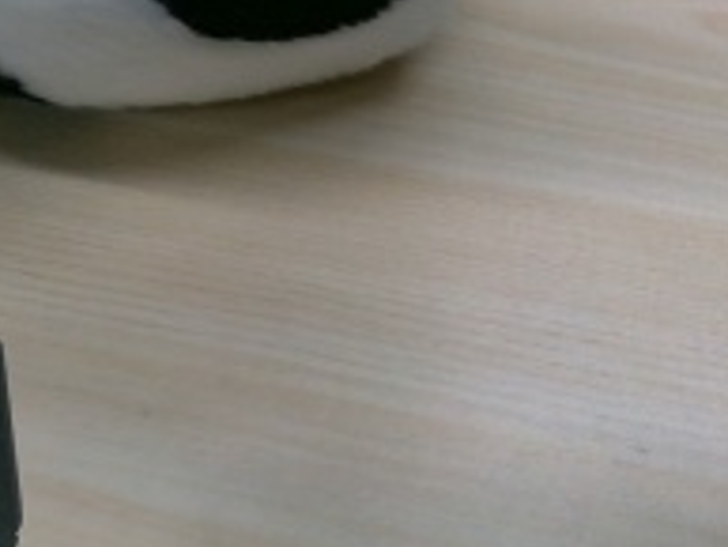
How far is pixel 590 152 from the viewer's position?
0.17 metres

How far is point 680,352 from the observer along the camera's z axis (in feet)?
0.48

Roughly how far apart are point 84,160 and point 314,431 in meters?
0.08

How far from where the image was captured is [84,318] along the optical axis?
0.15 m

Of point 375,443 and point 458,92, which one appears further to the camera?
point 458,92

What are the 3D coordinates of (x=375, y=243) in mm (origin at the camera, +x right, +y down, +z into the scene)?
(2, -6, 160)

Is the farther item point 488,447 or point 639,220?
point 639,220

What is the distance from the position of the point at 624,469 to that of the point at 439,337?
0.125 feet

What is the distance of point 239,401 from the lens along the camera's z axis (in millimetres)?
139

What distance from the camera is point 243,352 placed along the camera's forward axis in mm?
145

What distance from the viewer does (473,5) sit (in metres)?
0.21

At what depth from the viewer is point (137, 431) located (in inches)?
5.35

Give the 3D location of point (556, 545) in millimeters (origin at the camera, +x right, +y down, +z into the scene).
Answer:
(29, 42, 125)

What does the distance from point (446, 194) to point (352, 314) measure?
0.04 metres

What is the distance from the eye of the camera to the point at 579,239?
16.1 centimetres

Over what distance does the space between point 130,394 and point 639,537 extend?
0.09 meters

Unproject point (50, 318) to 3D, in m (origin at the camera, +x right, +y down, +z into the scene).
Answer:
(-0.058, 0.008, 0.150)

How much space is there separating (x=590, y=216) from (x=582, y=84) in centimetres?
3.9

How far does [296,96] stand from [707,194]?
0.294 ft

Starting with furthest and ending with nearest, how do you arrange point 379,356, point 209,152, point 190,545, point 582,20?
1. point 582,20
2. point 209,152
3. point 379,356
4. point 190,545

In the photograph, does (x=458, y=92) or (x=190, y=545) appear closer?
(x=190, y=545)

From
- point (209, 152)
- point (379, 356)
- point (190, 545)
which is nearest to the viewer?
point (190, 545)

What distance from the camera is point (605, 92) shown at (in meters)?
0.19
